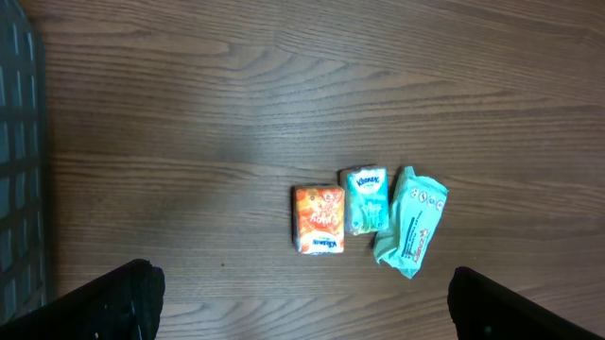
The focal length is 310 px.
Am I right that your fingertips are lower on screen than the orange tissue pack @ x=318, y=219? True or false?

true

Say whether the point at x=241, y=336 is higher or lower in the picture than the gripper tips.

lower

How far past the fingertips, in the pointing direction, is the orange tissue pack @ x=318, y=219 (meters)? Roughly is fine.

approximately 0.20 m

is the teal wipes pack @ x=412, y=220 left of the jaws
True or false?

false

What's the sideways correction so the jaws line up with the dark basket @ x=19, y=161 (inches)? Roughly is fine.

left 8 in

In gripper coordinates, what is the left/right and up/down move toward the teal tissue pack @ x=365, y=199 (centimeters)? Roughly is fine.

right 7 cm, then down 11 cm

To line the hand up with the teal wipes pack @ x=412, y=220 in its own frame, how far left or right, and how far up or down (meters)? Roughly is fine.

right 0.13 m, then down 0.14 m

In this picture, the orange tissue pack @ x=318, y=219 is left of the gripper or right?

right

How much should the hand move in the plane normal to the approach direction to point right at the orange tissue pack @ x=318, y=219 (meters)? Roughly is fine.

right 0.01 m, then down 0.12 m

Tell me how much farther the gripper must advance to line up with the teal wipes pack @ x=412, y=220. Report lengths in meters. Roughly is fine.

approximately 0.23 m

